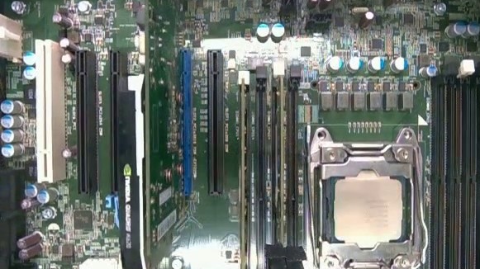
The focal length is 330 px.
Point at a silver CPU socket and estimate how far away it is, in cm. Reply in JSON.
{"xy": [368, 209], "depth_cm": 20.5}
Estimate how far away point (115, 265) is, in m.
0.20
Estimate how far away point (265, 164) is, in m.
0.21
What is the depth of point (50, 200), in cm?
20.6
